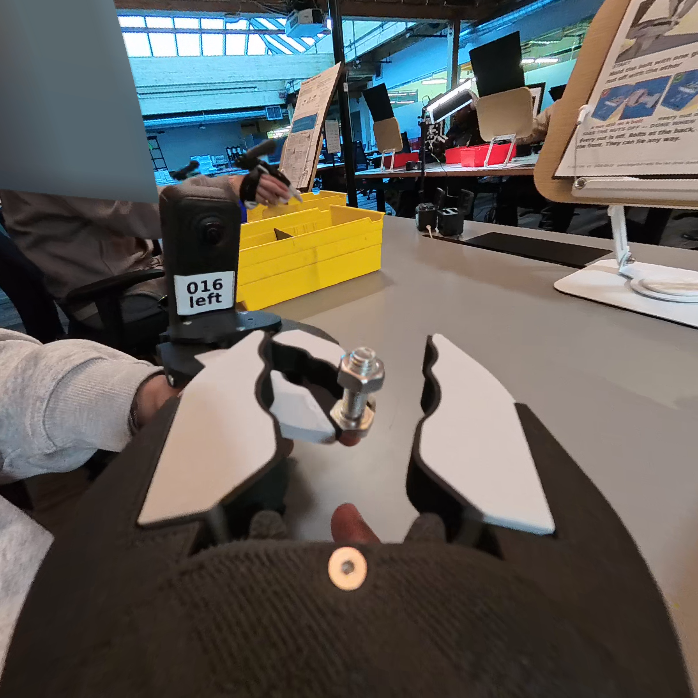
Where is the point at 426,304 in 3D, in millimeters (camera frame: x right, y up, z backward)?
(116, 65, -466)

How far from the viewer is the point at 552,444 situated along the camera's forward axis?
78 millimetres

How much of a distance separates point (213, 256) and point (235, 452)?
0.554 ft

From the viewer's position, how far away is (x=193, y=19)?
497.2 cm

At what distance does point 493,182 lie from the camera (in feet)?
6.651

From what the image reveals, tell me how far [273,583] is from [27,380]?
30.8 centimetres

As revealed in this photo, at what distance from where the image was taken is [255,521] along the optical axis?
0.195ft

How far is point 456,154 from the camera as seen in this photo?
2368 millimetres

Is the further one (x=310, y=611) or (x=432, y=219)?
(x=432, y=219)

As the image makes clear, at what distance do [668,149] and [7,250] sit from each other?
1.213 meters

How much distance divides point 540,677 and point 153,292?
1.081 metres

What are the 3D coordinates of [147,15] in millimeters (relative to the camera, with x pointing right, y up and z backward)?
(-2713, 4492, -4287)

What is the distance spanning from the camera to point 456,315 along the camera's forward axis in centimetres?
43.1

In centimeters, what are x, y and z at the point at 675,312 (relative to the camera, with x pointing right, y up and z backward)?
(37.8, 4.2, -36.3)

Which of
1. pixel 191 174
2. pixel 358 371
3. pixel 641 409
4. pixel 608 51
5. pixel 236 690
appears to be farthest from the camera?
pixel 191 174

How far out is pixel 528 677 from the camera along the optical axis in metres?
0.040

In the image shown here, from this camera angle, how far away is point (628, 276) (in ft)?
1.482

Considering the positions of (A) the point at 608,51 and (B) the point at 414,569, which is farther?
(A) the point at 608,51

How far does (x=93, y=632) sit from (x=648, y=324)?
0.494m

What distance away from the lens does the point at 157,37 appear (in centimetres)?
501.5

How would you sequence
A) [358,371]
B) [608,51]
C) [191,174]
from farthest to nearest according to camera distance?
[191,174] → [608,51] → [358,371]

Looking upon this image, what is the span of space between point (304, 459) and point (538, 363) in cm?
25.3
